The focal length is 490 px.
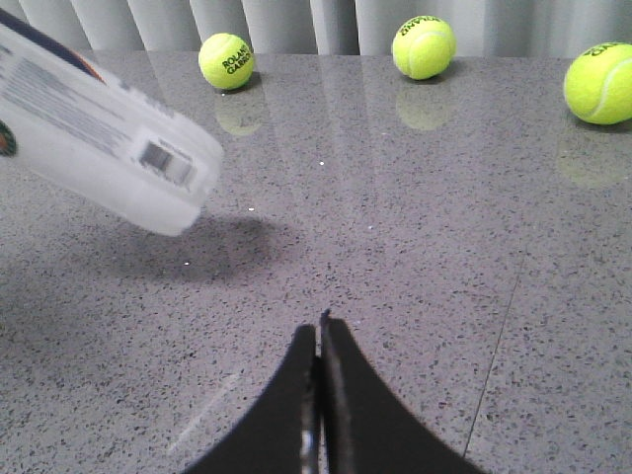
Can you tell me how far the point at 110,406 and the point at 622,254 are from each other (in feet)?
1.06

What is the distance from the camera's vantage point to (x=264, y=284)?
0.34 metres

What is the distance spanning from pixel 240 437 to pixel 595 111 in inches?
17.08

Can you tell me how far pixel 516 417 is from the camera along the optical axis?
23.8cm

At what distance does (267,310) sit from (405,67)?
13.41 inches

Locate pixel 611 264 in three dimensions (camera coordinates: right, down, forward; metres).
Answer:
(0.185, 0.024, 0.303)

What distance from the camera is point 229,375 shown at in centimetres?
28.4

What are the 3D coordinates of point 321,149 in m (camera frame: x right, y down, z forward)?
(0.008, -0.074, 0.471)

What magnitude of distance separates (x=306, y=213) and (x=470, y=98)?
0.23m

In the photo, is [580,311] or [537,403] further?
[580,311]

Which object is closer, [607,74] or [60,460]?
[60,460]

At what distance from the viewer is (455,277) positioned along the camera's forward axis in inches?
12.38

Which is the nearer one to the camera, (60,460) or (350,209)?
(60,460)

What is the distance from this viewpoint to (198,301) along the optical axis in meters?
0.34

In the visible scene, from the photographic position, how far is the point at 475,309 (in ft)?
0.96

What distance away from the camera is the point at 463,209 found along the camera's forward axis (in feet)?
1.20

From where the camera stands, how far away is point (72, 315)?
34.6 centimetres
